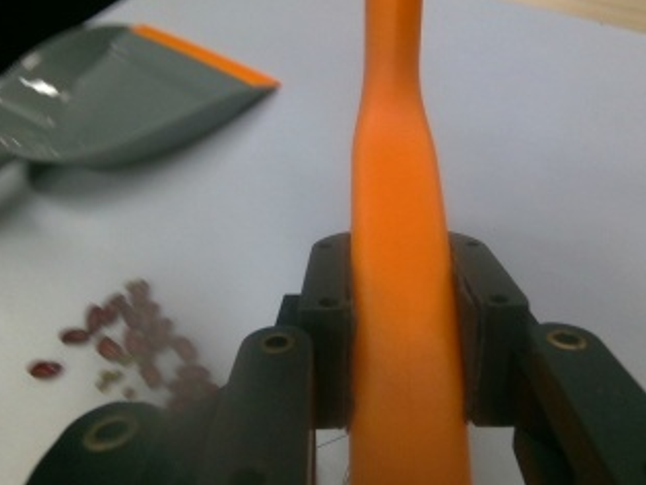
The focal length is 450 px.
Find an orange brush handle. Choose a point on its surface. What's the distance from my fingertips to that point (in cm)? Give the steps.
Where the fingertips would meet: pixel (391, 268), depth ≈ 11.2 cm
Orange brush handle: pixel (409, 455), depth ≈ 6.9 cm
Forward = object depth − fingertip depth = 6.9 − 11.2 = -4.3 cm
Right of the fingertips ≈ -0.1 cm
Down from the fingertips ≈ 2.6 cm
Distance = √(forward² + right² + down²) = √((-4.3)² + (-0.1)² + 2.6²) = 5.0 cm
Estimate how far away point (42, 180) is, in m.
0.295
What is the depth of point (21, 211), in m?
0.281
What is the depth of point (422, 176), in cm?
8.9
